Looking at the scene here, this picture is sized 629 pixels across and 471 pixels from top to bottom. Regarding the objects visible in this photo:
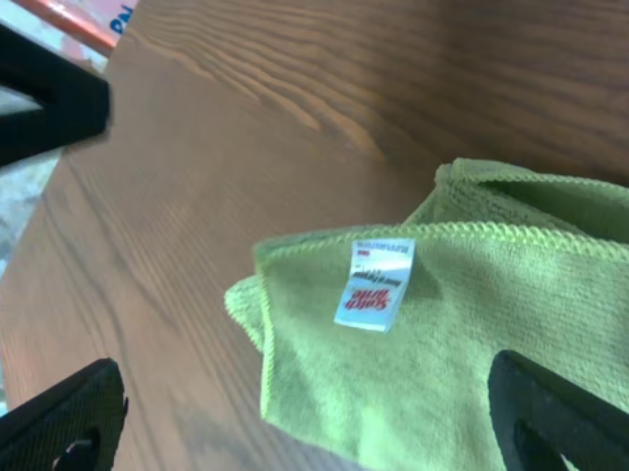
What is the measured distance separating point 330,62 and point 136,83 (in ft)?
1.005

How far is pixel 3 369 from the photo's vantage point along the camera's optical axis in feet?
1.702

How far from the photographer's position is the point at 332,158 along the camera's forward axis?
0.887ft

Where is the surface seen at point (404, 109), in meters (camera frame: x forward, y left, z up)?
(0.246, -0.051, 0.073)

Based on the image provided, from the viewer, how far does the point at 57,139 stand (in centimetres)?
12.4

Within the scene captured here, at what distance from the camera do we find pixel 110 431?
0.089 m

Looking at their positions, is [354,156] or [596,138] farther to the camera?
[354,156]

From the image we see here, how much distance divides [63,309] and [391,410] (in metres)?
0.414

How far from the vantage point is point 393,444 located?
6.95 inches

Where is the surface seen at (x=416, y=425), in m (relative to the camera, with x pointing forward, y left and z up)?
(0.171, -0.040, -0.076)

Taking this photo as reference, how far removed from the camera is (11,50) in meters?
0.114

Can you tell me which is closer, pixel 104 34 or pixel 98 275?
pixel 98 275

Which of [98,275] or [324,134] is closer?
[324,134]

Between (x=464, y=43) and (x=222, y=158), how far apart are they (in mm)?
197

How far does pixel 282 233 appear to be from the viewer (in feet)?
0.919

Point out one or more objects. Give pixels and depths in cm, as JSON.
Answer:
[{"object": "wooden table", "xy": [273, 131], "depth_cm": 31.4}, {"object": "lime-green cloth", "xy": [510, 314], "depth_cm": 14.6}]

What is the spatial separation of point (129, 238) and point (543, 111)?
35.8cm

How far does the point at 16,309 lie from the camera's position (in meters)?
0.544
